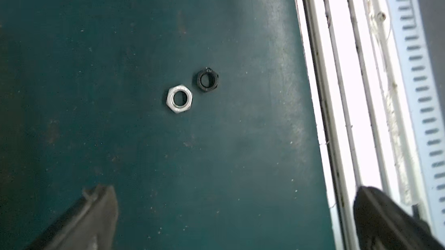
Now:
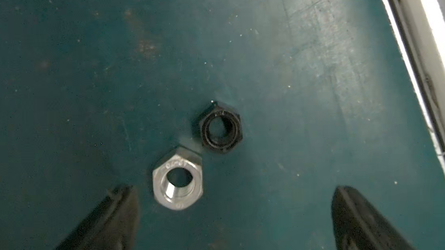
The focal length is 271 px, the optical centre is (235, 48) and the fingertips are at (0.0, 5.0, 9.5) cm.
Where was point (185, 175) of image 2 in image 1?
[184, 96]
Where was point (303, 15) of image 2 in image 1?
[261, 40]
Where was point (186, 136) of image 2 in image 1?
[188, 81]
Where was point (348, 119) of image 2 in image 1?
[272, 99]
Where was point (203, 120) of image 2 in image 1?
[200, 74]
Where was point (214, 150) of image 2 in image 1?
[201, 90]
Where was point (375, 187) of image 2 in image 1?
[279, 141]
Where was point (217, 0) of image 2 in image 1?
[222, 20]
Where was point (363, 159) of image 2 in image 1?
[276, 124]
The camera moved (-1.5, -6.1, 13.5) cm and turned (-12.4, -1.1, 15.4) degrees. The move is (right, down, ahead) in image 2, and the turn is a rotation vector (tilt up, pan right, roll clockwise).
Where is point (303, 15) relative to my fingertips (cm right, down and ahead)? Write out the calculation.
In image 1: (261, 40)
Lens distortion: small
Without the rotation = (261, 40) rotated by (12.4, 1.1, -15.4) degrees = (256, -27)
Shift in x = 256 - 303 = -47 px
Pixels from centre = 256 - 235 = 21 px
Depth = (focal length * move right - pixels from centre * move ahead) / shift = (271 * (-1.5) - 21 * 13.5) / (-47) = (-406.5 - 283.5) / (-47) = -690 / (-47) = 14.7 cm
Right of the camera = (x - centre x) * depth / focal length = (303 - 235) * 14.7 / 271 = 3.7 cm
Down from the camera = (y - centre y) * depth / focal length = (15 - 48) * 14.7 / 271 = -1.8 cm
From the fingertips = (right, down, depth) - fingertips = (3.7, -1.8, 14.7) - (0.0, 5.0, 9.5) = (3.7, -6.8, 5.2) cm
Is that point where the fingertips would close? no
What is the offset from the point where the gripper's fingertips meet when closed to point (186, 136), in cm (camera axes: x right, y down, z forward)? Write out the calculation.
In image 1: (188, 81)
Lens distortion: small
Without the rotation = (188, 81) rotated by (12.4, 1.1, -15.4) degrees = (196, 33)
Shift in y = 33 - 136 = -103 px
Pixels from centre = 33 - 48 = -15 px
Depth = (focal length * move down - pixels from centre * move ahead) / shift = (271 * (-6.1) - (-15) * 13.5) / (-103) = (-1653.1 - (-202.5)) / (-103) = -1450.6 / (-103) = 14.1 cm
Right of the camera ≈ -2.6 cm
Down from the camera ≈ 4.3 cm
From the fingertips = (right, down, depth) - fingertips = (-2.6, 4.3, 14.1) - (0.0, 5.0, 9.5) = (-2.6, -0.7, 4.6) cm
Is that point where the fingertips would close? no
